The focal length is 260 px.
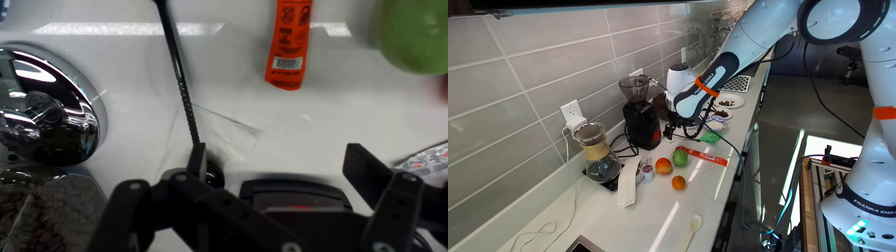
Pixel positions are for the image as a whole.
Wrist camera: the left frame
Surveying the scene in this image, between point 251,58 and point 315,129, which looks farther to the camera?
point 315,129

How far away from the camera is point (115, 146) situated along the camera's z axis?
28.0 cm

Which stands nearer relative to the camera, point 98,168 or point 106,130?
point 106,130

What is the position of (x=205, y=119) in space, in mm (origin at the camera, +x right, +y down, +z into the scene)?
(-20, -7, 249)

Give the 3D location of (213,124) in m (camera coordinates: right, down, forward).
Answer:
(-0.012, -0.002, 0.251)

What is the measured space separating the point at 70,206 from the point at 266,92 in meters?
0.222

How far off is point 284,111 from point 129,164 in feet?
0.593

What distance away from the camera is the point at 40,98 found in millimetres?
239

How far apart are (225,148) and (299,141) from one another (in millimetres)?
74

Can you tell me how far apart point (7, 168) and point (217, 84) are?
0.232m

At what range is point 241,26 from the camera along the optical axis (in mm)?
200

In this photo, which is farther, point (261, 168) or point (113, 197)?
point (261, 168)

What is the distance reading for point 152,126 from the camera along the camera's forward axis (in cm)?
26.0

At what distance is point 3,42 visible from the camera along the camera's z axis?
224mm

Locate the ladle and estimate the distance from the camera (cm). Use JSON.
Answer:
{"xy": [181, 80], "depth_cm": 22.3}

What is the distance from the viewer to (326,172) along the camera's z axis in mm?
268

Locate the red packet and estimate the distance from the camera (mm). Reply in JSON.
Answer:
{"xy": [288, 45], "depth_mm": 191}

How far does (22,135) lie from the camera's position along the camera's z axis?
0.238 meters

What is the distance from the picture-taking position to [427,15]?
13.7cm
